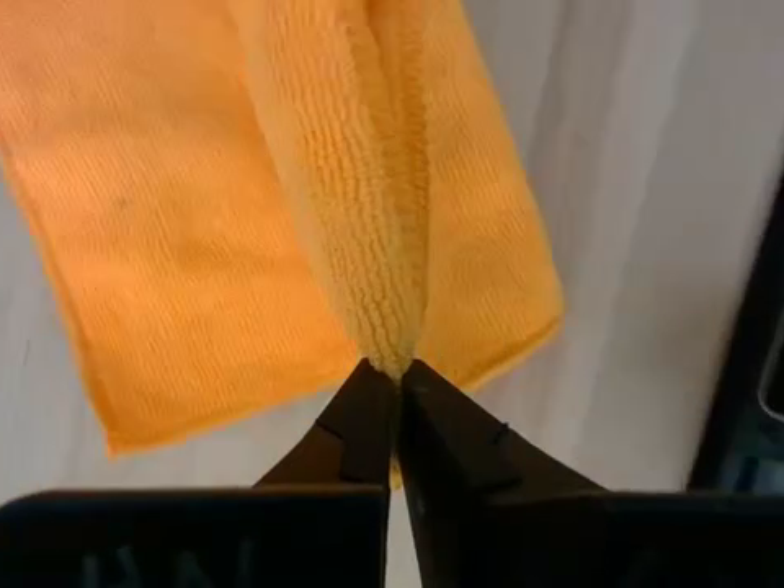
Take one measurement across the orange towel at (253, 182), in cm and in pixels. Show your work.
True size: about 16.5 cm
Edge pixels: (29, 225), (506, 135)
Size in pixels = sqrt((506 - 29)^2 + (225 - 135)^2) = 485 px
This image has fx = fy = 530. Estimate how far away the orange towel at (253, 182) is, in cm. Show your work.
Distance = focal length * true size / size in pixels = 530 * 16.5 / 485 = 18.0 cm
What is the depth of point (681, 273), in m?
0.19
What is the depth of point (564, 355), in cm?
19.4
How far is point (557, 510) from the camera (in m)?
0.04
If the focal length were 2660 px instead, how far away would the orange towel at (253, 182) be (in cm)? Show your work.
Distance = focal length * true size / size in pixels = 2660 * 16.5 / 485 = 90.5 cm
